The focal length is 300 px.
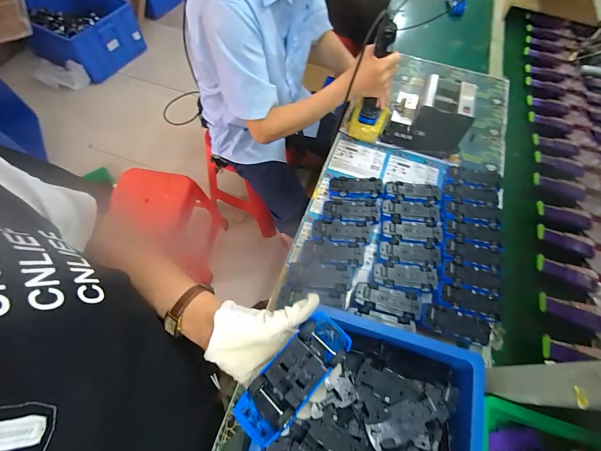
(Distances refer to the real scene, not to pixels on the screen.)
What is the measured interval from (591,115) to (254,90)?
100.4 centimetres

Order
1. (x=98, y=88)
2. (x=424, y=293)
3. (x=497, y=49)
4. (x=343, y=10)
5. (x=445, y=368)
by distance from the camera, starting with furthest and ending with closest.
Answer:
(x=98, y=88)
(x=343, y=10)
(x=497, y=49)
(x=424, y=293)
(x=445, y=368)

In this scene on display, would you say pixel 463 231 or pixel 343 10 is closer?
pixel 463 231

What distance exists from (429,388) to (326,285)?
242 millimetres

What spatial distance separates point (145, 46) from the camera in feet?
6.921

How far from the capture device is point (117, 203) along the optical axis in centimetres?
106.7

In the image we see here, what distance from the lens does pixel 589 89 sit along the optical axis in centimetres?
93.3

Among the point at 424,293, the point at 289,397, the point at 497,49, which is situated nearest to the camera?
the point at 289,397

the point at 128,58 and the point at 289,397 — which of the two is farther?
the point at 128,58

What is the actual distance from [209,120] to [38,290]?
88.2cm

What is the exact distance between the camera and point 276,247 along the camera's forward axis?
1.446 meters

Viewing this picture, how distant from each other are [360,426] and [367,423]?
0.58 inches

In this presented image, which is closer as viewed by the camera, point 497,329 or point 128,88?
point 497,329

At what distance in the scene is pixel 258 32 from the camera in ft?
2.131

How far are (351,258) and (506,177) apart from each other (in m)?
0.526

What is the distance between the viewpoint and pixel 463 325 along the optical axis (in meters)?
0.562

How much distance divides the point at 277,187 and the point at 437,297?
0.592 m

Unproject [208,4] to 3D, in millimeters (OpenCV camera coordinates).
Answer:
(-191, -459, 617)

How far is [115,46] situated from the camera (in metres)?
1.928

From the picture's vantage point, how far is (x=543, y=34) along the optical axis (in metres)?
1.074

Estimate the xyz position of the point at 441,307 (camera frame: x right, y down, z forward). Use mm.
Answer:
(275, 161, 571)

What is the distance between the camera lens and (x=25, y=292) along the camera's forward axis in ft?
0.638

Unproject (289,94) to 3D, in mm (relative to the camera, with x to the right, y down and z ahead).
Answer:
(-34, -407, 921)
